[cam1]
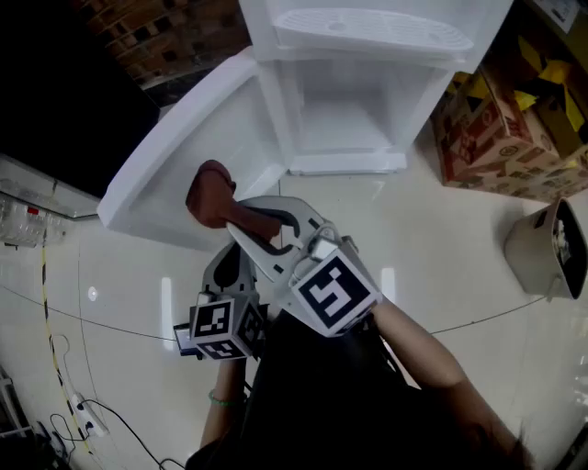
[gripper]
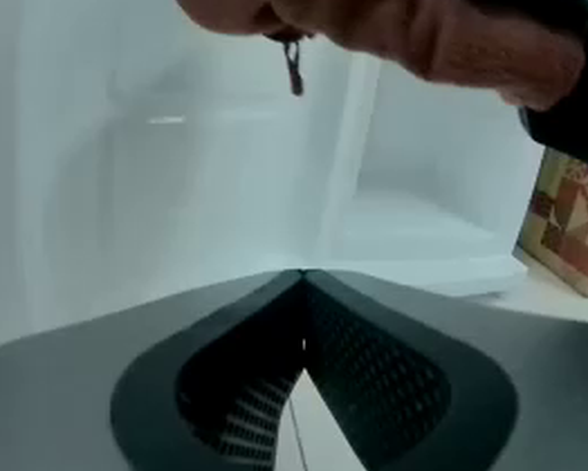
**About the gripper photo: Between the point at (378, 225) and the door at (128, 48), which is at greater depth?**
the point at (378, 225)

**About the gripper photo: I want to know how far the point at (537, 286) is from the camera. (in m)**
0.485 metres

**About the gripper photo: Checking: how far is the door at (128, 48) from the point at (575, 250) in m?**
0.640 metres

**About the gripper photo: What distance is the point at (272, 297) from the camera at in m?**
0.101 metres

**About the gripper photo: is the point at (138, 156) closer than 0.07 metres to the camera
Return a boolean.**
false

